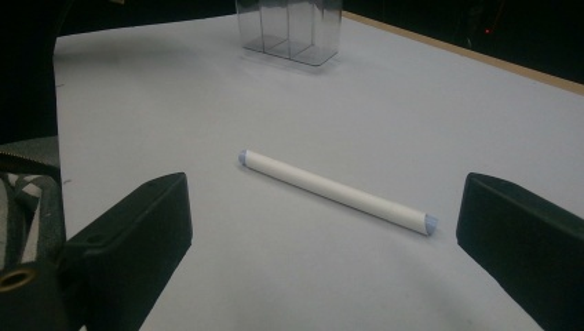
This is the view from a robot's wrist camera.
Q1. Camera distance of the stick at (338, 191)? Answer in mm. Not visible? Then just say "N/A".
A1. Its depth is about 203 millimeters.

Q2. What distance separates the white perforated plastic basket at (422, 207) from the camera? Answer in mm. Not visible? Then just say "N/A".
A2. N/A

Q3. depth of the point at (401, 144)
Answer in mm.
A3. The camera is 265 millimeters from the point at (401, 144).

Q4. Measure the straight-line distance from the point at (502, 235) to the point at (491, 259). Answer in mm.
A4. Estimated: 9 millimeters.

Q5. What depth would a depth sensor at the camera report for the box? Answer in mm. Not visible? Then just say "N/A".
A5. 386 millimeters or so.

